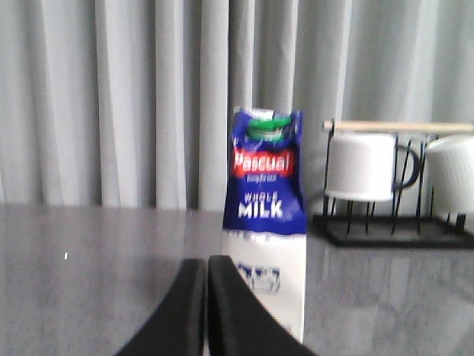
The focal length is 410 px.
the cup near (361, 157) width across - 13 cm
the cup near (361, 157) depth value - 57 cm
